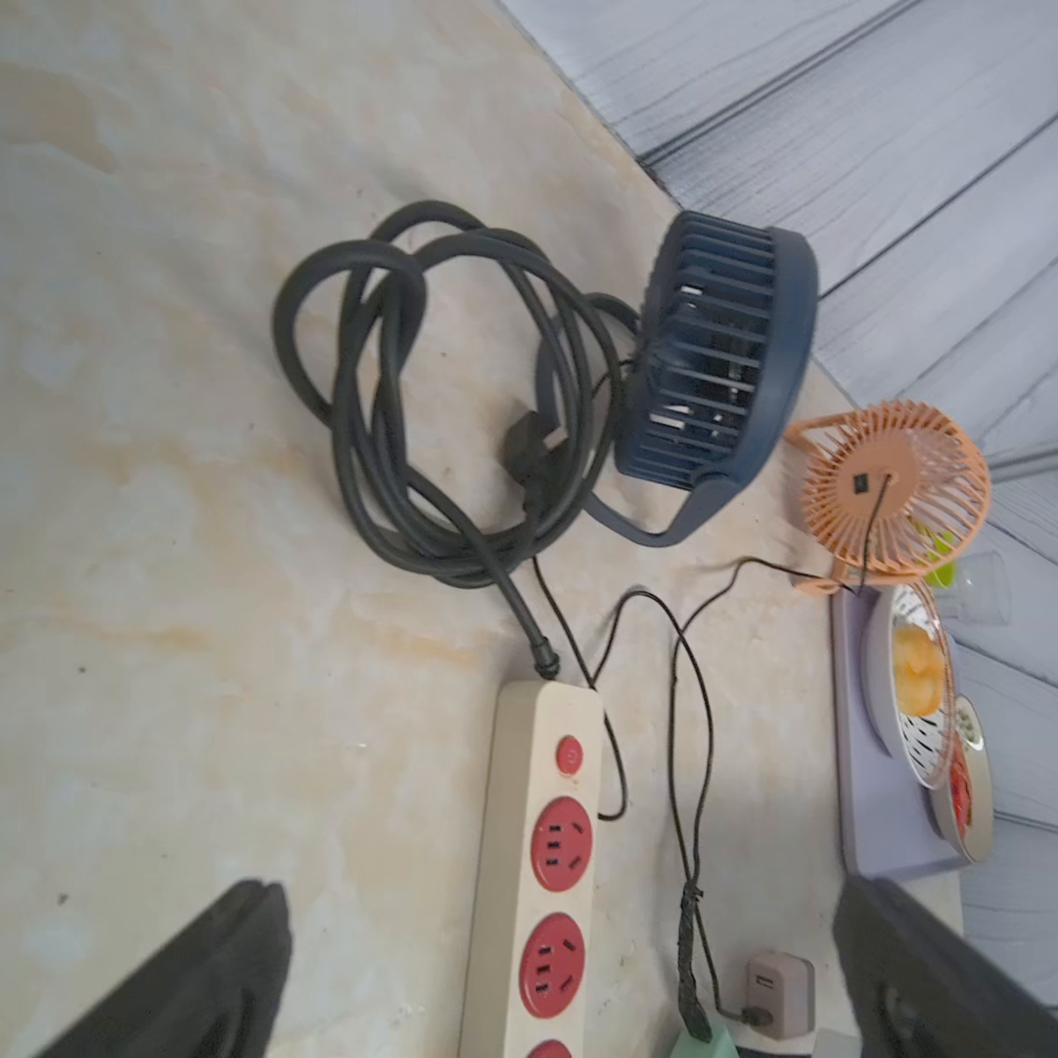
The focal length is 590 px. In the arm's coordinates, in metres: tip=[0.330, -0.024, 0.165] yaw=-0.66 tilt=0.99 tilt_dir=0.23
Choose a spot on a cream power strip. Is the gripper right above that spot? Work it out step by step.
Cream power strip: pixel (522, 1019)
Where the gripper would land: (240, 799)
Gap right in the image ~ 0.106 m
Gap up in the image ~ -0.085 m
Image right, in the arm's axes = (cos(yaw), sin(yaw)) = (cos(-0.66), sin(-0.66)) = (0.790, -0.613)
Image up, in the arm's axes = (-sin(yaw), cos(yaw)) = (0.613, 0.790)
Move = gap right * image right + gap up * image up = 0.106 * (0.790, -0.613) + (-0.085) * (0.613, 0.790) = (0.032, -0.132) m
Goal = tip + move = (0.330, -0.024) + (0.032, -0.132) = (0.362, -0.156) m
Distance to move = sqrt(0.032**2 + (-0.132)**2) = 0.136 m
Lined up (within 0.02 m)? 0.136 >= 0.02, so no
